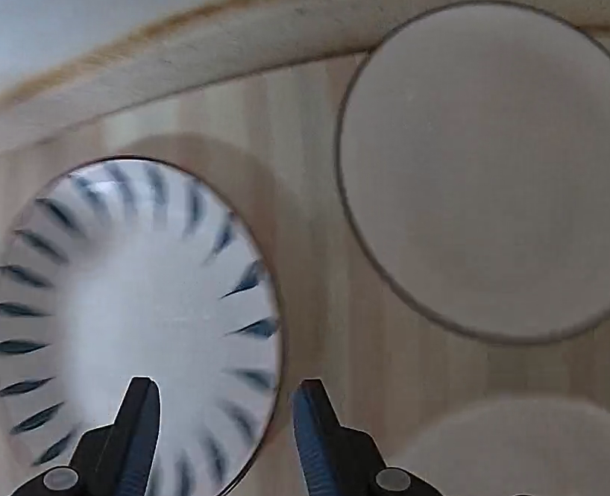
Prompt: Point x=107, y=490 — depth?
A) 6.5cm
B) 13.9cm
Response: A)

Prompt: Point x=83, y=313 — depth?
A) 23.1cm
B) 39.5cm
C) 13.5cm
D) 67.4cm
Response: A)

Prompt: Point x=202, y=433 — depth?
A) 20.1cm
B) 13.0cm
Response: A)

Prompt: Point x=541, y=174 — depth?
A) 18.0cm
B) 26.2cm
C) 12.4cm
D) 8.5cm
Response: A)

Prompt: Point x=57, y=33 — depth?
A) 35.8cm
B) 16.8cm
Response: B)

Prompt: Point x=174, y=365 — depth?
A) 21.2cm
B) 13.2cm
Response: A)

